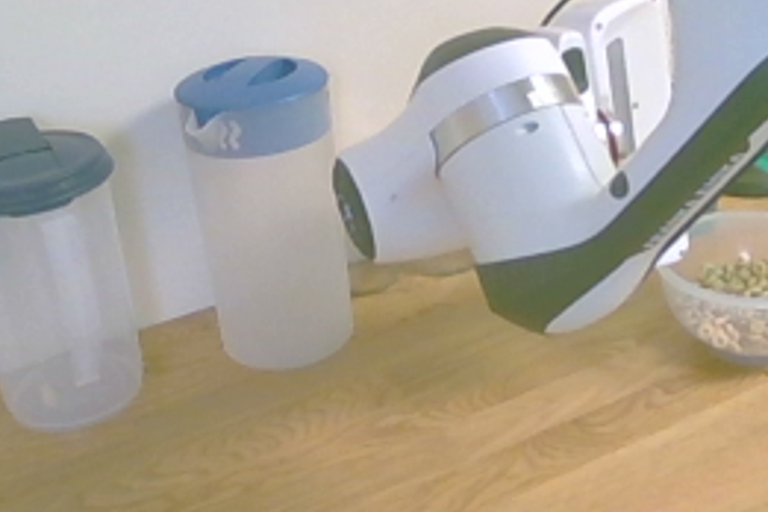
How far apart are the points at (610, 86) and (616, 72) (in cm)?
1.1
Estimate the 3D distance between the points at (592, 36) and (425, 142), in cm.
16.9
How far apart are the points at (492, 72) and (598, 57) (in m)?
0.163
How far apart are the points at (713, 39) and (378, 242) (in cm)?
27.1
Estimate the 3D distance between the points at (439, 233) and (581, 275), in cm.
13.3
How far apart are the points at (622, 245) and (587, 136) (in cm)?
8.3
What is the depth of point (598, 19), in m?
0.783
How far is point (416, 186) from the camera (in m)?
0.694
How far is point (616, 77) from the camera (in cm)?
80.9
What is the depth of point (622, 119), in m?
0.815
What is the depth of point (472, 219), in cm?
66.0
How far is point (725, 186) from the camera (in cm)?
59.4
